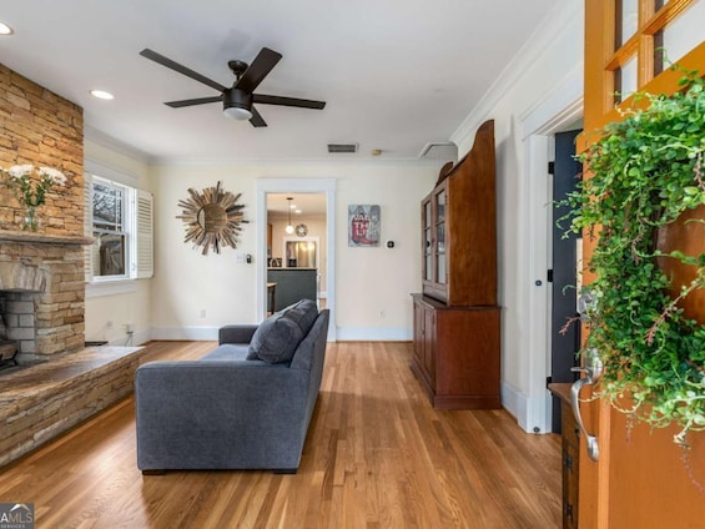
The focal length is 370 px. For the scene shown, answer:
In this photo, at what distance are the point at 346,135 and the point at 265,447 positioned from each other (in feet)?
11.0

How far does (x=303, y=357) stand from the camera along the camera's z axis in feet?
6.81

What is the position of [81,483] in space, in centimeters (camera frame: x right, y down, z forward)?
(-147, 119, 204)

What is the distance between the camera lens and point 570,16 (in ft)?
6.80

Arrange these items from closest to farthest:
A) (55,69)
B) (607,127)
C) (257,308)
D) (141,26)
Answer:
(607,127) < (141,26) < (55,69) < (257,308)

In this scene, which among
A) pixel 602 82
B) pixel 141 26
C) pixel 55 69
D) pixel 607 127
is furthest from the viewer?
pixel 55 69

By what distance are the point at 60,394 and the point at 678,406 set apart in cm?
328

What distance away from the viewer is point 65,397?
8.61 feet

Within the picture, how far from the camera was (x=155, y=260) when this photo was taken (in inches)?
210

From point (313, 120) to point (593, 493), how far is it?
364 cm

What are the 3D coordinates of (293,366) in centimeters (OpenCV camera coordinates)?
(-32, 56, 207)

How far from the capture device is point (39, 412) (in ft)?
7.94

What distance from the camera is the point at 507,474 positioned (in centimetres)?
211

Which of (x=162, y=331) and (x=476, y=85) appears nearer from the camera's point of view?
(x=476, y=85)

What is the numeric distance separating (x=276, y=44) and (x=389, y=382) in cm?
301

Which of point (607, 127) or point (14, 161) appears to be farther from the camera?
point (14, 161)

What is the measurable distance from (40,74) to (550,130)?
384 cm

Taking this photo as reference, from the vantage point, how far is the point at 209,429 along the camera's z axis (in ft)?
6.78

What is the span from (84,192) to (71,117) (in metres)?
0.75

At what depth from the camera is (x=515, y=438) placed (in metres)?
2.54

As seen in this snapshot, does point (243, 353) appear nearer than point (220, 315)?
Yes

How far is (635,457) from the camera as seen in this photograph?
2.82ft

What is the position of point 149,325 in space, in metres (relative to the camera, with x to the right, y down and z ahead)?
(-2.89, 0.86, 5.31)
